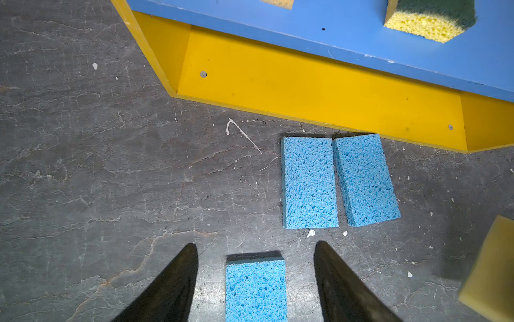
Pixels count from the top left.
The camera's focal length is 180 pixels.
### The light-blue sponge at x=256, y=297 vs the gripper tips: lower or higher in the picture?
lower

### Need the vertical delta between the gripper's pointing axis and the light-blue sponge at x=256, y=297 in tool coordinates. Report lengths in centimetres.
down by 15.6

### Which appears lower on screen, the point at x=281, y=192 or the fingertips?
the fingertips

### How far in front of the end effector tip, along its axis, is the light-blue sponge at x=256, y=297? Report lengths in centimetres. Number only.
6.0

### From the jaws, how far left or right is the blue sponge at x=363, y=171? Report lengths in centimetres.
right by 16.1

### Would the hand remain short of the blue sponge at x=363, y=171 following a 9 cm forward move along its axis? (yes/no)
yes

